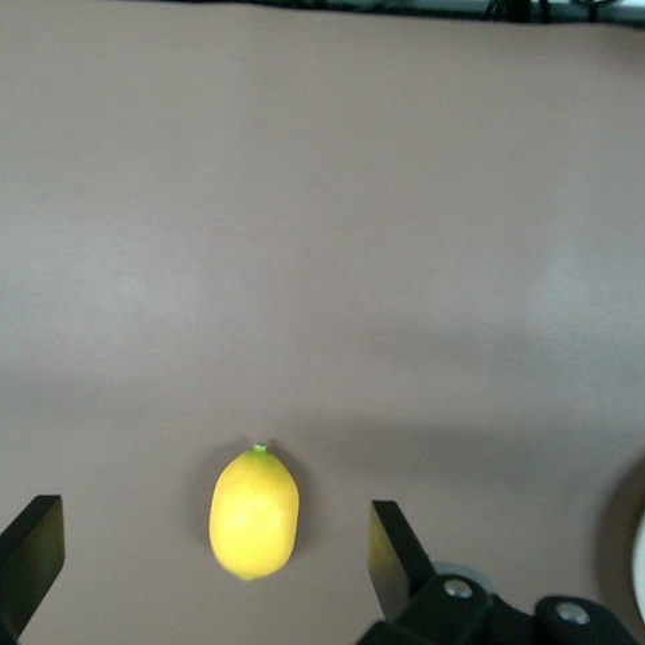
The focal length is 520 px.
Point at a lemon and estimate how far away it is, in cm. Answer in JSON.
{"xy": [254, 513], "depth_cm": 34.8}
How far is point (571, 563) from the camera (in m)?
0.38
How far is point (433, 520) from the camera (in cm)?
39.2
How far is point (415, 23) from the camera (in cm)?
38.2
